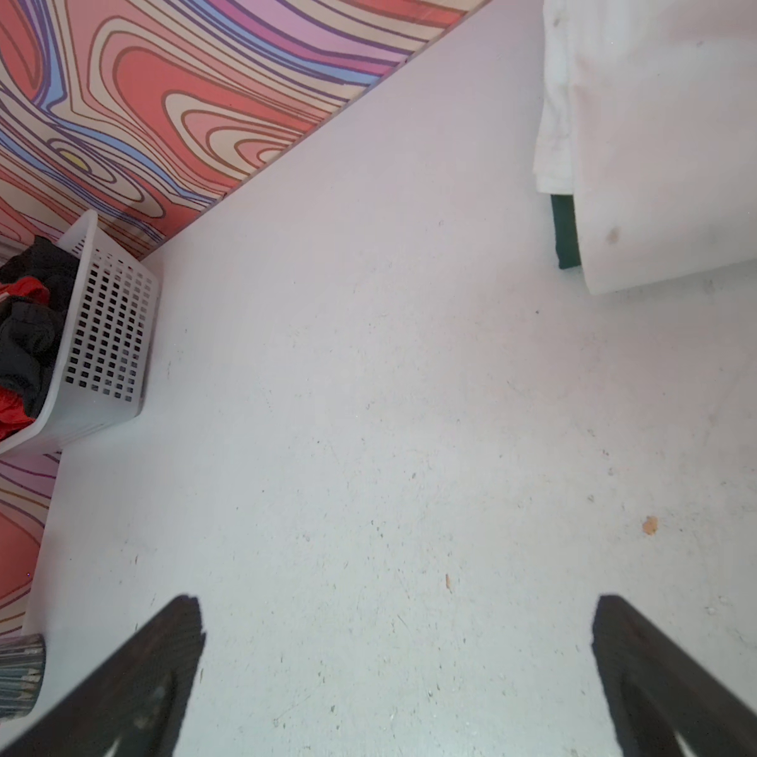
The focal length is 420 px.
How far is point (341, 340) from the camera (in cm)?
34.9
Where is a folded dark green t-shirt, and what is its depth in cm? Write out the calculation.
Pixel: (564, 229)
Edge pixels: (561, 194), (569, 268)
Size in pixels = sqrt((569 - 561)^2 + (268 - 194)^2) = 74 px
True size: about 4.1 cm
Distance = focal length * true size / size in pixels = 420 * 4.1 / 74 = 23.3 cm
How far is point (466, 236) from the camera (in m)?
0.300
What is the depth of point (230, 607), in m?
0.347
